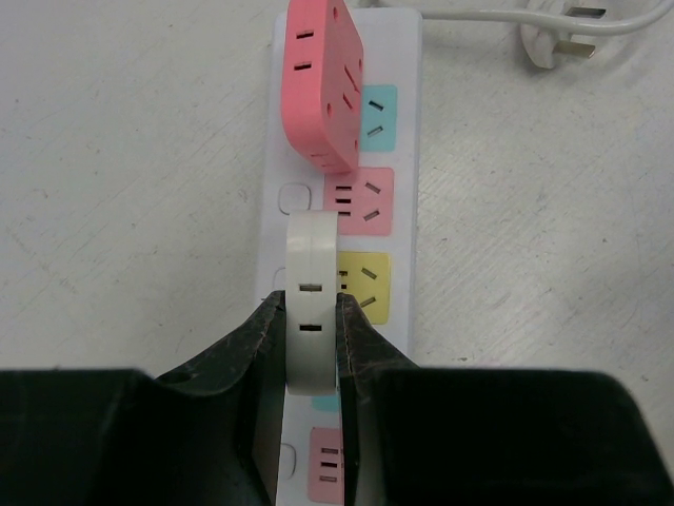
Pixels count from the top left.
Depth of the point at (87, 270) from the viewer? Tell me briefly.
Answer:
Around 0.249 m.
Give me the range from the camera to the point at (367, 88). Tell me briefly.
Answer:
Its depth is about 0.207 m.
What depth would a depth sensor at the camera report for the point at (515, 18)? Tell me briefly.
Answer:
Depth: 0.205 m.
Which is closer to where the photo was taken from, the point at (263, 331) or the point at (423, 254)? Tell me briefly.
Answer:
The point at (263, 331), I think.
